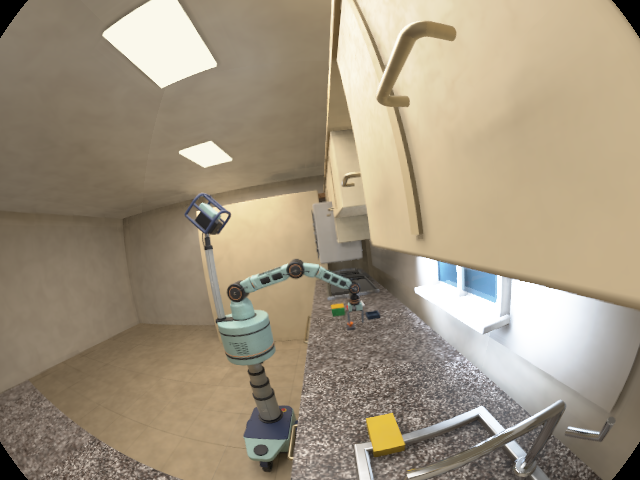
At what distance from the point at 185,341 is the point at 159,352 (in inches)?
22.67

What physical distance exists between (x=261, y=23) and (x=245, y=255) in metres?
2.94

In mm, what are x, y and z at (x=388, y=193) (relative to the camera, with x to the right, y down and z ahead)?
(141, -96, 450)

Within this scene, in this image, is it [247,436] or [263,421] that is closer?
[247,436]

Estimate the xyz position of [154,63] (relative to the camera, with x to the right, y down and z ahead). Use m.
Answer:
(-0.905, -0.965, 0.739)

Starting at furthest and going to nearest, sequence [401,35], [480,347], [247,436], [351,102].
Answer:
1. [247,436]
2. [480,347]
3. [351,102]
4. [401,35]

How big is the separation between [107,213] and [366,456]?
18.384ft

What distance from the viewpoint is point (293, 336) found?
3.27 m

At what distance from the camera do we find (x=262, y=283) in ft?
4.41

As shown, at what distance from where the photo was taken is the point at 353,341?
1226mm

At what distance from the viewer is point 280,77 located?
4.101ft

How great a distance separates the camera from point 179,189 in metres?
3.29

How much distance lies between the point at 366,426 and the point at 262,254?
113.68 inches

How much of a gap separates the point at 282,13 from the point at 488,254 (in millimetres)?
1273

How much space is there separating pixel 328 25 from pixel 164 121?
1.43 metres

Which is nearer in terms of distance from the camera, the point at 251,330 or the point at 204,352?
the point at 251,330

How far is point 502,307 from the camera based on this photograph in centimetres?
70.4

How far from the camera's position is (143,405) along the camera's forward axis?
4.827ft

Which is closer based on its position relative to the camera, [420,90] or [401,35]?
[401,35]

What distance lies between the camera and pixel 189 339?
3422mm

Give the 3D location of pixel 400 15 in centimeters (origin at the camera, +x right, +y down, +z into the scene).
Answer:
(11.0, -30.7, 18.9)

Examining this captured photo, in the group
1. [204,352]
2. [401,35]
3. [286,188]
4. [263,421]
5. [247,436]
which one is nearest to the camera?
[401,35]

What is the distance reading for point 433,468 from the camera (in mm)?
166
